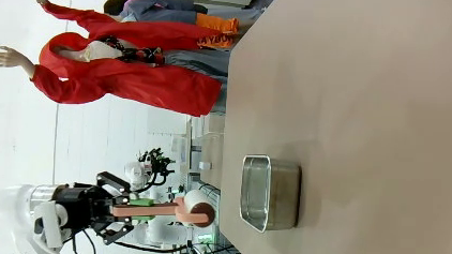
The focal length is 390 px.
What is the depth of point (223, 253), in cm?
221.0
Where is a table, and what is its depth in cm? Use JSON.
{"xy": [404, 84], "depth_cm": 35.3}
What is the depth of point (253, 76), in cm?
93.3
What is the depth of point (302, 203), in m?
0.605
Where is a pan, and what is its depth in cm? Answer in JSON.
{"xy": [272, 193], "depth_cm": 59.7}
